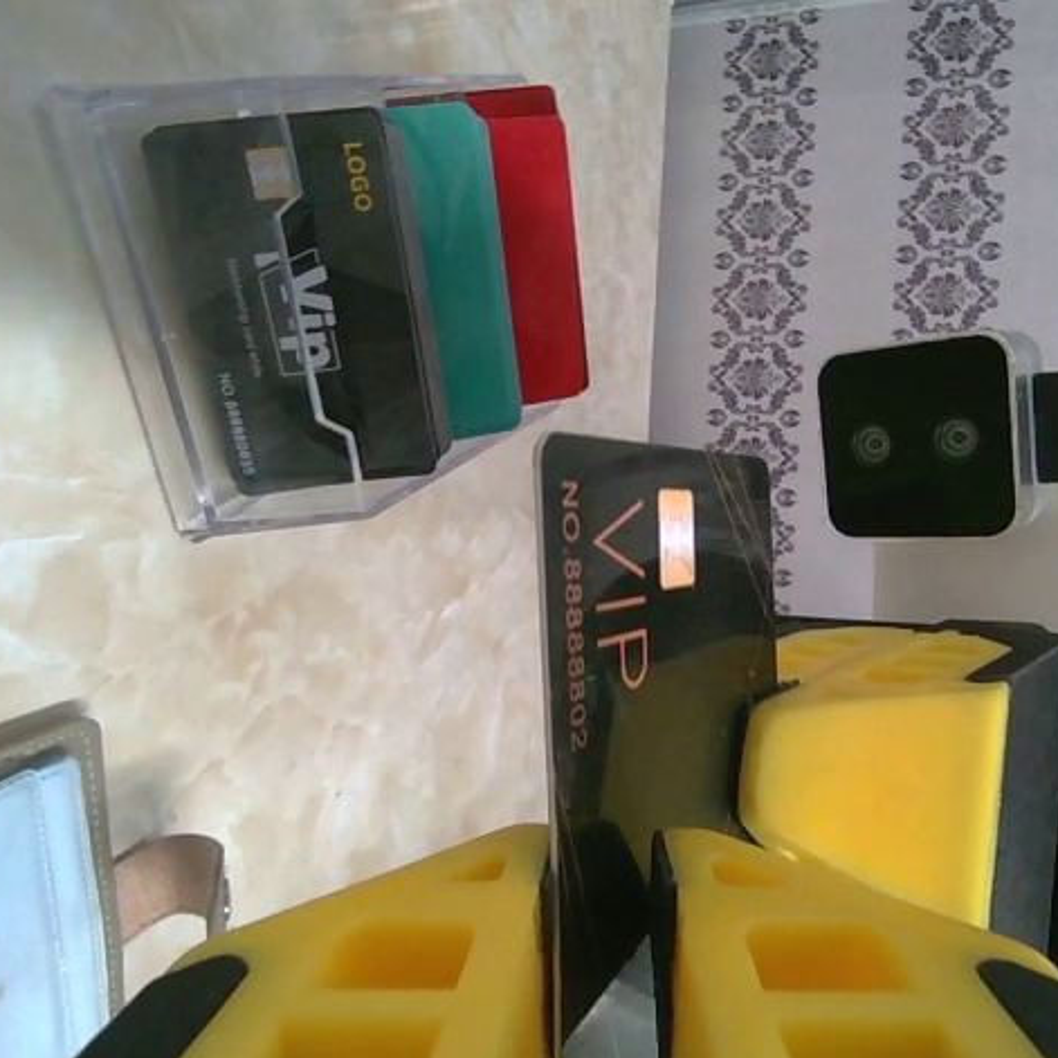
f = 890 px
**gripper aperture needed for the black card located at (223, 178) in inches?**
2.3

**Quick one: depth of the black card located at (223, 178) in inches?**
8.0

**wondering how long the black card located at (223, 178) is
(in inches)**
3.4

**Distance, the black card located at (223, 178) to the red credit card located at (526, 147) in inches?**
3.2

**How far away does the red credit card located at (526, 147) sit from the point where this was shot in inches?**
9.6

